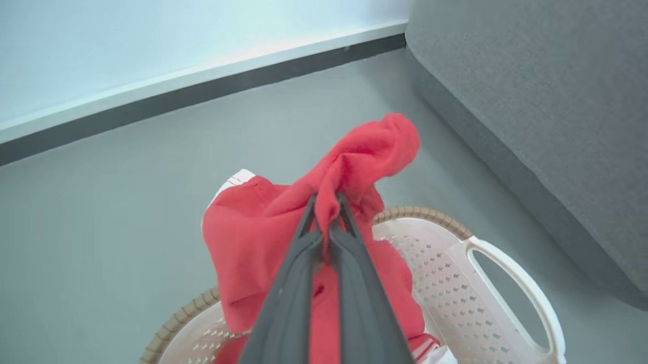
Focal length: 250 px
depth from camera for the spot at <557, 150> 282 mm
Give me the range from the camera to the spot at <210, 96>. 472 mm
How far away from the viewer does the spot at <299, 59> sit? 489 mm
